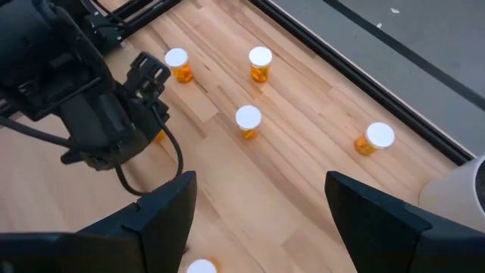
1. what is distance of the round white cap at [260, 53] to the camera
approx. 48.0 centimeters
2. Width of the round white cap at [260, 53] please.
approx. 4.6 centimeters
